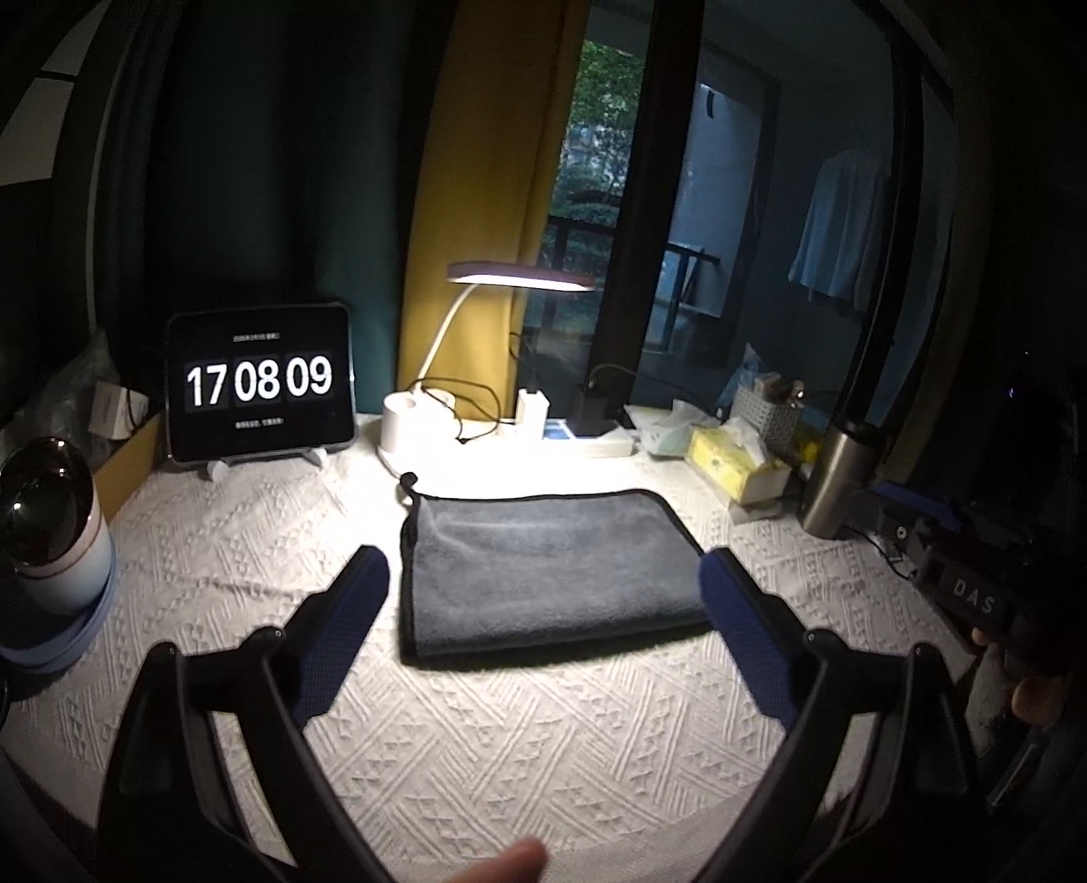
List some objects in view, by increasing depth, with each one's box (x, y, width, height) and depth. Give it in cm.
- gray towel: [401, 490, 305, 169], 35.0 cm
- white tablet stand: [205, 447, 123, 37], 37.3 cm
- stainless steel tumbler: [800, 418, 83, 121], 42.4 cm
- white desk lamp: [379, 262, 217, 203], 47.8 cm
- yellow tissue box: [685, 428, 105, 77], 50.2 cm
- white power adapter: [515, 388, 35, 53], 53.0 cm
- gray plastic basket: [730, 386, 70, 70], 60.8 cm

